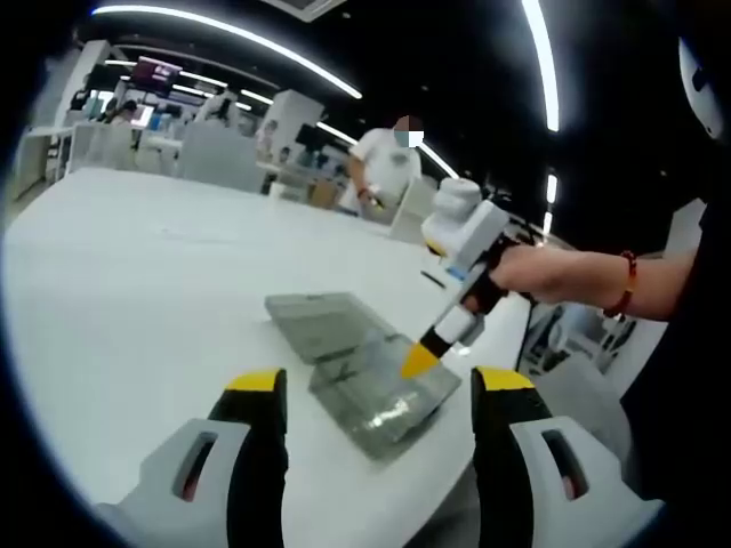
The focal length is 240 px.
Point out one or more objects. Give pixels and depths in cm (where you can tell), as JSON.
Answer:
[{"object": "red bracelet", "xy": [629, 277]}, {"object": "white table", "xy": [149, 263]}, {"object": "white shirt", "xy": [382, 166], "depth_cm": 167.0}, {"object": "box", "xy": [382, 418], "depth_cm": 19.5}]

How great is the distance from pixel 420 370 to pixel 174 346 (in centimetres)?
25.8

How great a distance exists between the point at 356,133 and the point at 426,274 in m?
4.825

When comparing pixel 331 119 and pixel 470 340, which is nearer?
pixel 470 340

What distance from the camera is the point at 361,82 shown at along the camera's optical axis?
3529 mm

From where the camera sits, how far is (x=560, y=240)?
445.6 cm

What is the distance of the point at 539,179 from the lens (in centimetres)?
386.6

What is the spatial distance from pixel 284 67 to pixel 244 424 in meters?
5.387

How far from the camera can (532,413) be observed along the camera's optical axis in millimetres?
62

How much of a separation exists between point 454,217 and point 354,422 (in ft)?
0.705

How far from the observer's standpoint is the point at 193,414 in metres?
0.136

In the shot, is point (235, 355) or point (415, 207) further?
point (415, 207)

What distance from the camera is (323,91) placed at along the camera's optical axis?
409.1 cm

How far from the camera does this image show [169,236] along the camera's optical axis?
354 millimetres

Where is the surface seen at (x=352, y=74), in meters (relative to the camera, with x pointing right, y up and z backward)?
(-0.421, 3.401, -3.323)

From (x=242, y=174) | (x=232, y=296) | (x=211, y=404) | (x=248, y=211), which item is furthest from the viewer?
(x=242, y=174)

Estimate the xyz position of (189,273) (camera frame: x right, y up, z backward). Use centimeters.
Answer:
(-29.8, -1.2, -30.3)

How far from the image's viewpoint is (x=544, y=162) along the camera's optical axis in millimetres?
3232
